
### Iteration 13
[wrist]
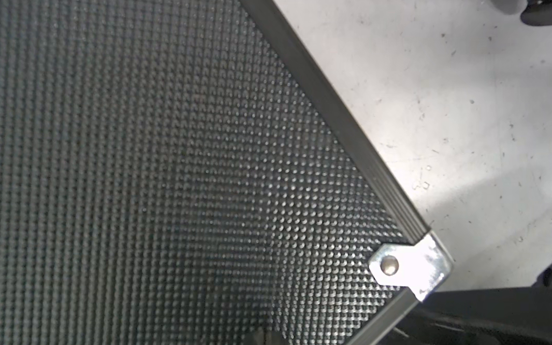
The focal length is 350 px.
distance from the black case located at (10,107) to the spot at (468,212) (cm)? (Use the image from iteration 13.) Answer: 18 cm.
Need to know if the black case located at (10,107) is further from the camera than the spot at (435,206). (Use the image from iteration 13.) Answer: No.

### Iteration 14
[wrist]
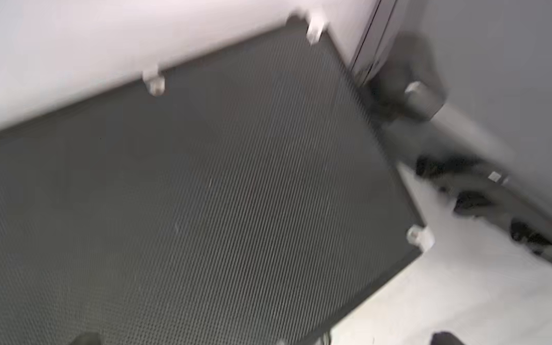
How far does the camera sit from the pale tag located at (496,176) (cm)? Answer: 29 cm.
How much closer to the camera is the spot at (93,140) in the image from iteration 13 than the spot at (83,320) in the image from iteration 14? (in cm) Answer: 10 cm.
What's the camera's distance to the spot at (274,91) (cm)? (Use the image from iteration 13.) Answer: 8 cm.
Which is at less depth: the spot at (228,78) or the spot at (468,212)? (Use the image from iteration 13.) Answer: The spot at (228,78).
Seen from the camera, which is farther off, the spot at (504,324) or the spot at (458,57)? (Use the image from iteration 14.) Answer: The spot at (504,324).
